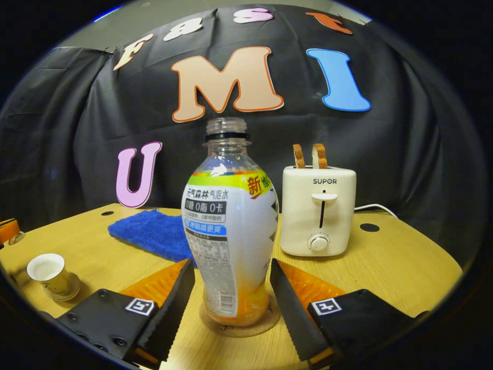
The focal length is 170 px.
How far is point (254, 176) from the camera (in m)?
0.10
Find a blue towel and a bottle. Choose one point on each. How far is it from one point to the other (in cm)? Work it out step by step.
Blue towel: at (151, 229), depth: about 33.9 cm
Bottle: at (228, 207), depth: about 8.9 cm
Gap in the image plane: about 20.7 cm
Depth gap = 33.9 - 8.9 = 25.0 cm
Total distance = sqrt(gap in the image plane^2 + depth gap^2) = sqrt(20.7^2 + 25.0^2) = 32.5 cm
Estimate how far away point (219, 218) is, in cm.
9.0
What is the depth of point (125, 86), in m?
0.59
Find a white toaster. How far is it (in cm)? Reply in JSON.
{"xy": [318, 190], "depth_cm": 25.2}
